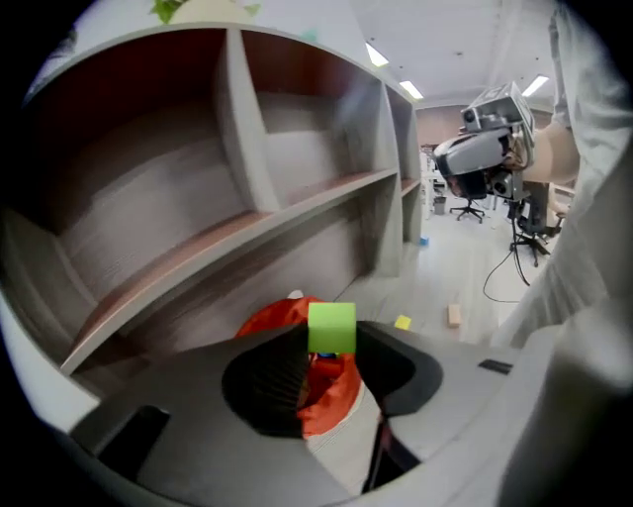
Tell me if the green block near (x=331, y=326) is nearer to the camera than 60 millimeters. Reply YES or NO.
NO
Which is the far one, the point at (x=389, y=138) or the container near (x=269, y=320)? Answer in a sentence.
Seen from the camera, of the point at (x=389, y=138) and the container near (x=269, y=320) the further one is the point at (x=389, y=138).
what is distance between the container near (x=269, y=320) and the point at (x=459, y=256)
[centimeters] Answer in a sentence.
From the container near (x=269, y=320) to the point at (x=459, y=256) it is 65.5 centimeters.
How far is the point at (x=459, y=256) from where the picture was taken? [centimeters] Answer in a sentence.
The z-distance from the camera to the point at (x=459, y=256) is 45.4 centimeters.
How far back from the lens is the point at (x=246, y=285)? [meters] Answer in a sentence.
The range from the camera to the point at (x=246, y=285) is 0.252 meters.
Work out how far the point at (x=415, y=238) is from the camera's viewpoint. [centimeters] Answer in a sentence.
The z-distance from the camera to the point at (x=415, y=238) is 58.1 centimeters.
